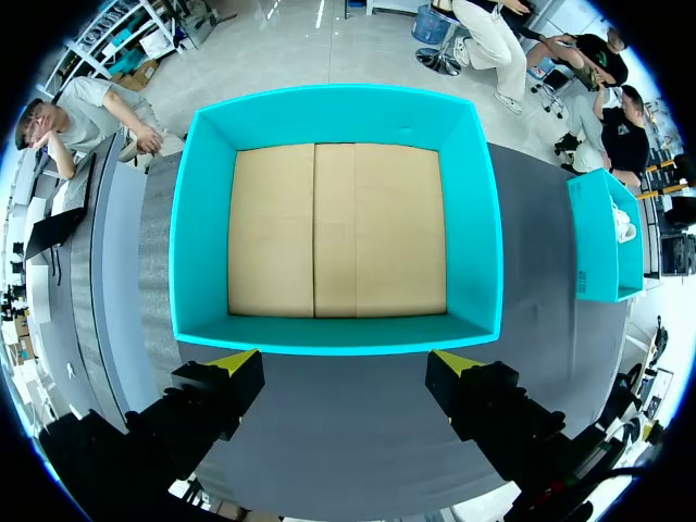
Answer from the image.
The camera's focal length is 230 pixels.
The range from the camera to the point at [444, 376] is 83 mm.
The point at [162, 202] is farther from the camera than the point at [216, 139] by 79 mm.
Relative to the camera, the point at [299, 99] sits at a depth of 227 mm.
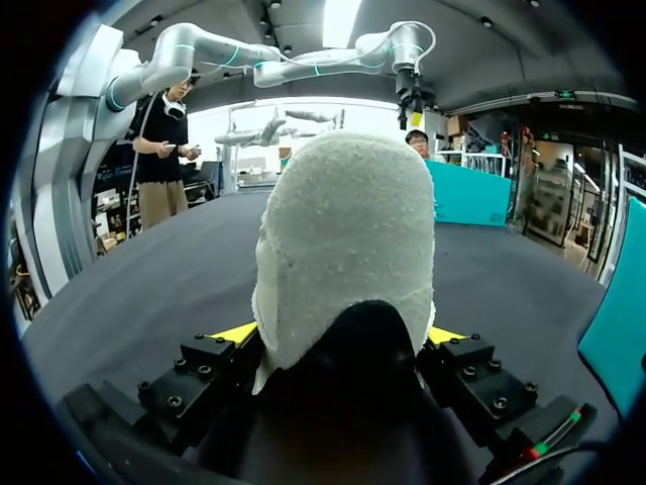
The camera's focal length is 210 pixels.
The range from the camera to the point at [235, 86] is 3483 mm.
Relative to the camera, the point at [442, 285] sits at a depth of 202 mm.
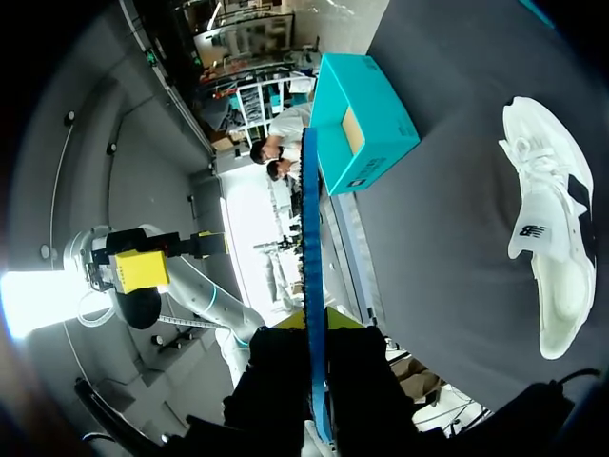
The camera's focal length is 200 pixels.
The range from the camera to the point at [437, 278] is 421 mm.
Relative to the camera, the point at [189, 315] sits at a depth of 3103 mm.
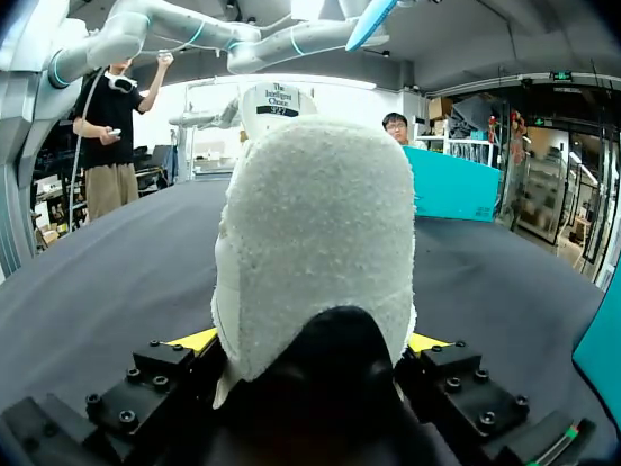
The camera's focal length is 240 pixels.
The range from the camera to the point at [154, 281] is 180 mm.
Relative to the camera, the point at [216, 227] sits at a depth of 329 mm.
